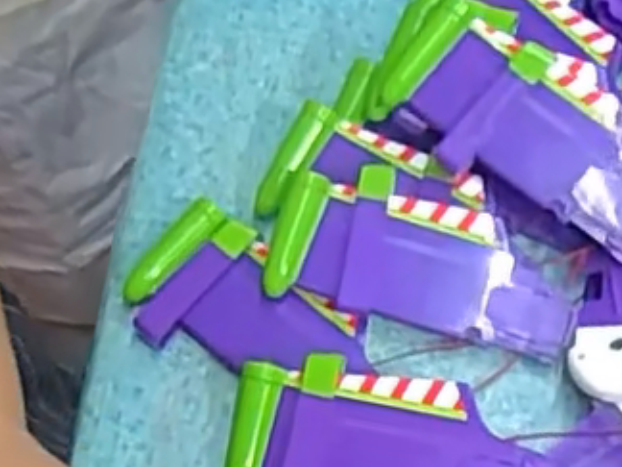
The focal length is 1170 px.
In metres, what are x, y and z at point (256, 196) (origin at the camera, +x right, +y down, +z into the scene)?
(-0.017, -0.011, 0.366)

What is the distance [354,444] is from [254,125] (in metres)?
0.12

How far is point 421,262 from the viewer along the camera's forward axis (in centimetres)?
34.1

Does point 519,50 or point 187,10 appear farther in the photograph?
point 187,10

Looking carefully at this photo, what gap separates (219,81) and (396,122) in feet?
0.23

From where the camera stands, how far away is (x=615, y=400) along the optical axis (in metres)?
0.32

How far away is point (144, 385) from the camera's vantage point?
0.35 m

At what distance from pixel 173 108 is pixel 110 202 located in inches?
19.67

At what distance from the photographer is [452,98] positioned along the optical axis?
34.2 centimetres

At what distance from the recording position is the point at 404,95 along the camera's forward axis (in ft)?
1.15

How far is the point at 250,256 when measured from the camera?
35.3 cm

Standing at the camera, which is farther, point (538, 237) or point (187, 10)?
point (187, 10)

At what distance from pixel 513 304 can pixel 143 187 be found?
124 millimetres

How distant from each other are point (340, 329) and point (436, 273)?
33 mm

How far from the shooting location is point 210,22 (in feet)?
1.33

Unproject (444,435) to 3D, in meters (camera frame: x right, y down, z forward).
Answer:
(0.037, 0.055, 0.318)

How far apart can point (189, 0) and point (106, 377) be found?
0.14 metres

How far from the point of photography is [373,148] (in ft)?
1.19

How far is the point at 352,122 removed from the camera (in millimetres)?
362

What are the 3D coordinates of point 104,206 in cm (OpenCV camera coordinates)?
(-15.1, -2.0, 88.0)
